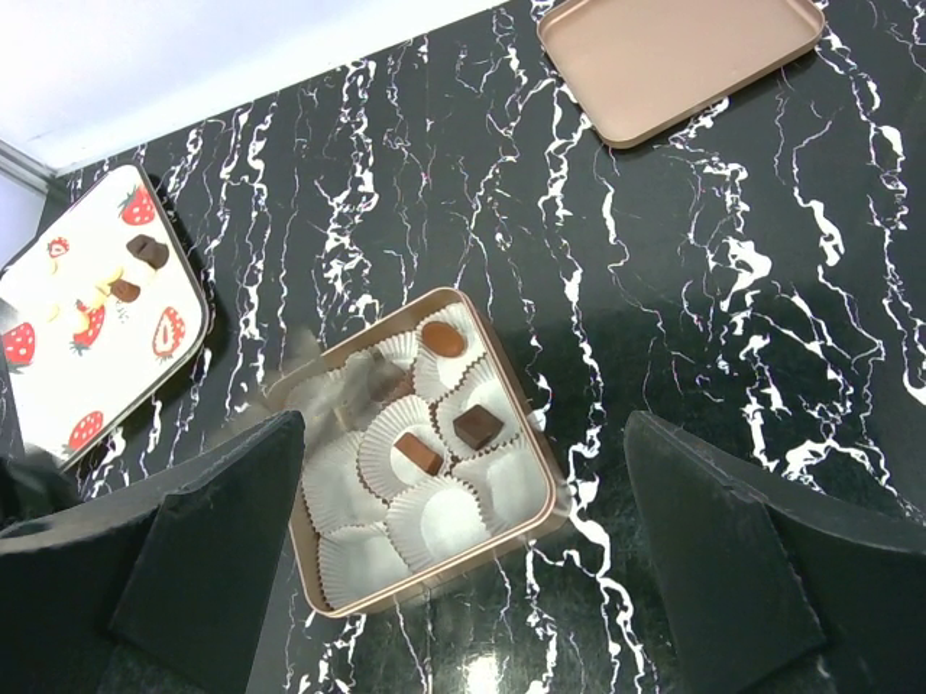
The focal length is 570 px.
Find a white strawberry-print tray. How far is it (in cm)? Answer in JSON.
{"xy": [88, 353], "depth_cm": 63.0}
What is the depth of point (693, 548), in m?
0.104
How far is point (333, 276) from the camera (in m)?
0.540
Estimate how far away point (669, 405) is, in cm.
38.8
